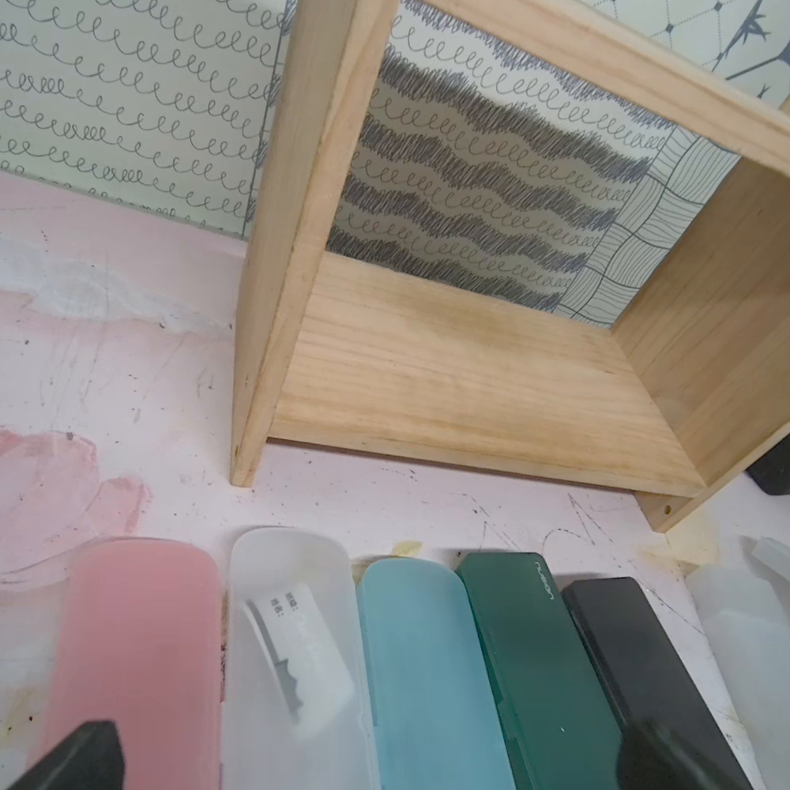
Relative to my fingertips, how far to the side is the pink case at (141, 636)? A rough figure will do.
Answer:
11 centimetres to the left, roughly.
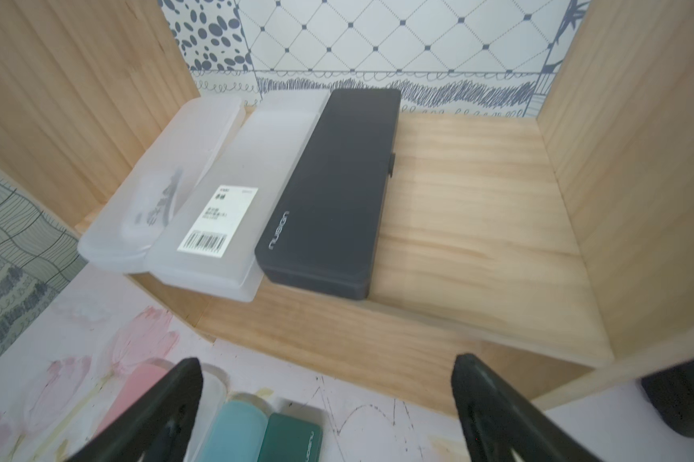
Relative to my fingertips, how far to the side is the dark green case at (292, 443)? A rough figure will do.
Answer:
4 centimetres to the left, roughly.
